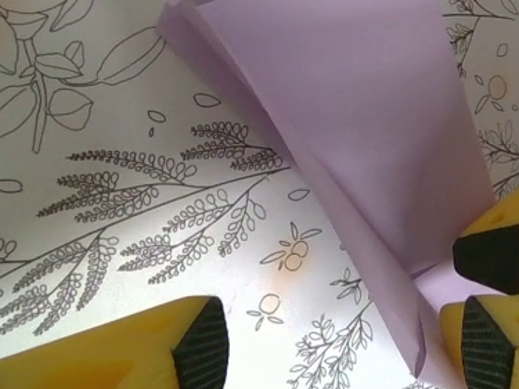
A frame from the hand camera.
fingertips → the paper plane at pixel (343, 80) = 74mm.
